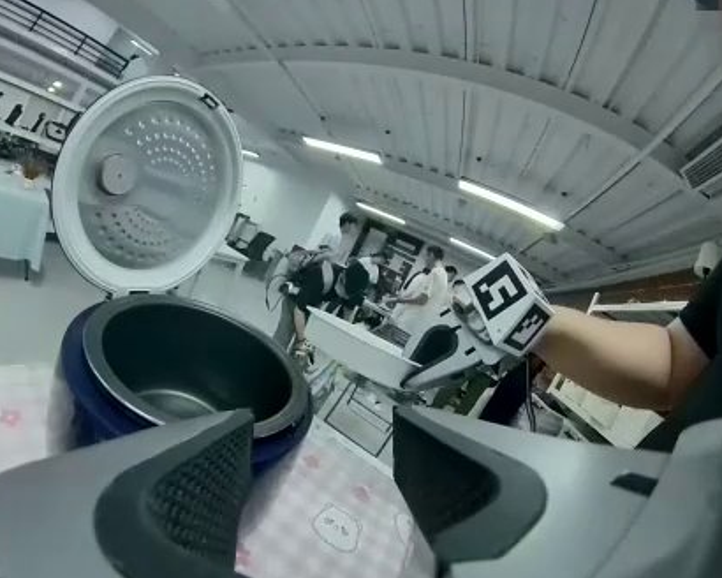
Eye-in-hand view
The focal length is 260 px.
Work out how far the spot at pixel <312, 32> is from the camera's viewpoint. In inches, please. 71.2 in
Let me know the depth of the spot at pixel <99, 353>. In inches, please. 5.9 in
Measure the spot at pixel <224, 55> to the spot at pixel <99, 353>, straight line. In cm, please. 389.8 cm
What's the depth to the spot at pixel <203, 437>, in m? 0.064 m
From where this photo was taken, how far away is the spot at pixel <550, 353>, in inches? 12.6 in
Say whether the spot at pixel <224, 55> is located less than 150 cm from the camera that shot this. no
